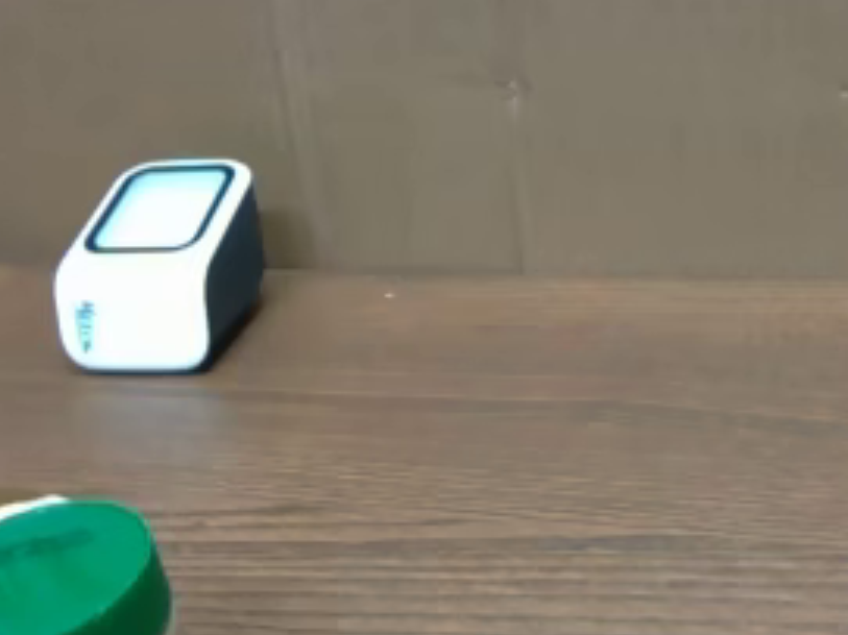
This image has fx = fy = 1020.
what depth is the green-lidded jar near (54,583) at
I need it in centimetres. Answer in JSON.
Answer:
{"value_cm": 27.5}
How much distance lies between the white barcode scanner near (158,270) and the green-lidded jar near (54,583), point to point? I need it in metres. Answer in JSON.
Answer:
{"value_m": 0.299}
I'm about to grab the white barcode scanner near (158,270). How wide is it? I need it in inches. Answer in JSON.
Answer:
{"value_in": 4.4}
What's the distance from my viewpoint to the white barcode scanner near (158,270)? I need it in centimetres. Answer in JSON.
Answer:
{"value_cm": 54.9}
